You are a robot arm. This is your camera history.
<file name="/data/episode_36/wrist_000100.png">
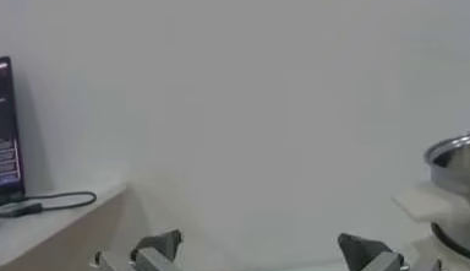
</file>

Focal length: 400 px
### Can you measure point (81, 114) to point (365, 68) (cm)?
51.2

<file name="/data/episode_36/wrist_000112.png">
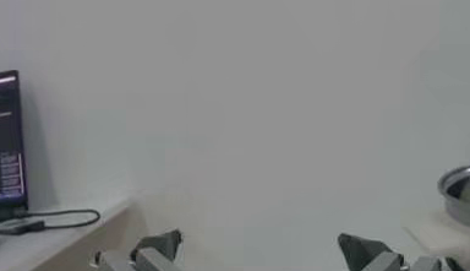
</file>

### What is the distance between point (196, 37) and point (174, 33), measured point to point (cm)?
4.0

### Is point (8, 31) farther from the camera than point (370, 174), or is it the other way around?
point (8, 31)

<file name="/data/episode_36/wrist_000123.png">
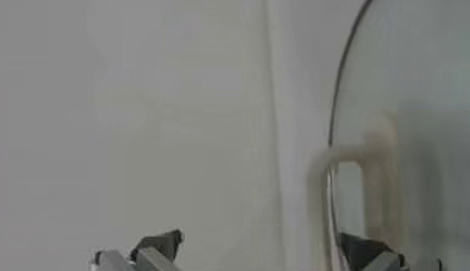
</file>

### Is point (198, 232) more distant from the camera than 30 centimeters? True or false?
true

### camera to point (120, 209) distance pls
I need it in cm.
56.5

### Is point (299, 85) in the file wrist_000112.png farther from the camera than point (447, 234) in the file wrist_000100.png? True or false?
true

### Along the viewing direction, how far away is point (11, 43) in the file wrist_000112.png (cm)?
76.2

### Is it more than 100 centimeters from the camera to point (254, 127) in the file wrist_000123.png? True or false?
false

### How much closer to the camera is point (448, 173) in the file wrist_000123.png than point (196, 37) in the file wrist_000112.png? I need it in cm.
48.0

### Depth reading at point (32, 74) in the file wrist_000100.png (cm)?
76.0

